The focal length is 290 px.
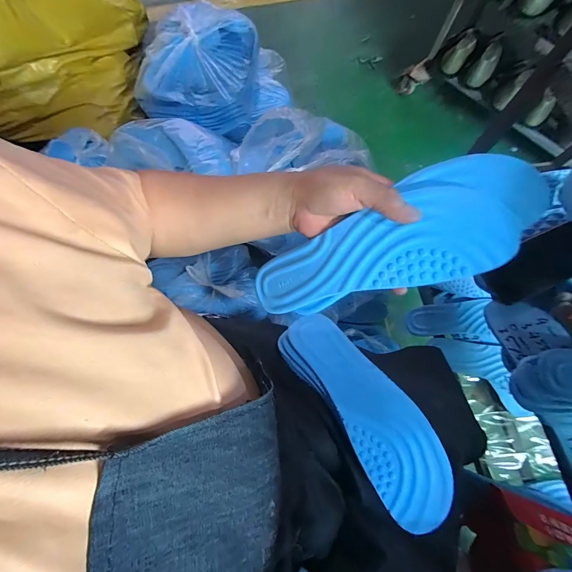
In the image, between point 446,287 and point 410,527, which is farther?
point 446,287

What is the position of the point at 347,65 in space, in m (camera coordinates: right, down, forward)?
(0.255, -0.921, 1.230)

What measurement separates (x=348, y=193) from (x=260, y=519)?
269 mm

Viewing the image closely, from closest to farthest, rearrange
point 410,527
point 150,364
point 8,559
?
point 8,559 → point 150,364 → point 410,527

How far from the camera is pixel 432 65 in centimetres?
103.5

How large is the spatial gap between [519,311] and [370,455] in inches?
11.50

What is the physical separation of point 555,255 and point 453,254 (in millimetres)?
333

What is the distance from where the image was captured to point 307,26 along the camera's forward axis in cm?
141.7

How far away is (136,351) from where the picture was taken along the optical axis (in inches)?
7.22

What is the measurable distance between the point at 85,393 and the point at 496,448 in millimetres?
688

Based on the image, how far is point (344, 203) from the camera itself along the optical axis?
0.268 m

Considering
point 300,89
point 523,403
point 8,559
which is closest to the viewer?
point 8,559

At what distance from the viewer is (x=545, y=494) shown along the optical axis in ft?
1.706

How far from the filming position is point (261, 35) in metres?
1.435

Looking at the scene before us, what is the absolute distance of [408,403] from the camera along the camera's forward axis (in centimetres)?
32.6

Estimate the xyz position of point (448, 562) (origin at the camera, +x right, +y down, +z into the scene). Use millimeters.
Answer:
(201, 343, 366)

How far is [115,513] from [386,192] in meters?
0.280

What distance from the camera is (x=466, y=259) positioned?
0.838ft

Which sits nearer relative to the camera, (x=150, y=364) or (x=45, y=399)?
(x=45, y=399)

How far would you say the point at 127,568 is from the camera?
0.514 ft

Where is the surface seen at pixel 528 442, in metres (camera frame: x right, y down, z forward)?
(0.459, 0.296, 0.558)

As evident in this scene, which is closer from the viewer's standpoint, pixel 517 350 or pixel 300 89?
pixel 517 350

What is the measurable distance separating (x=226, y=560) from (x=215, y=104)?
0.889m
